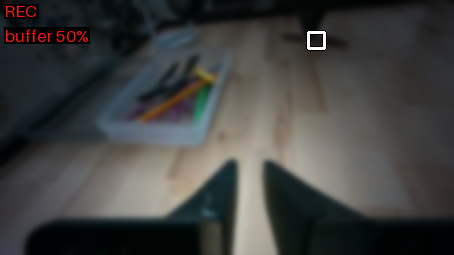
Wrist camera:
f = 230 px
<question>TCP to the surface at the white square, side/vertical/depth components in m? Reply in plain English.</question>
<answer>0.157 m right, 0.067 m up and 0.381 m forward to reach the surface at the white square.</answer>
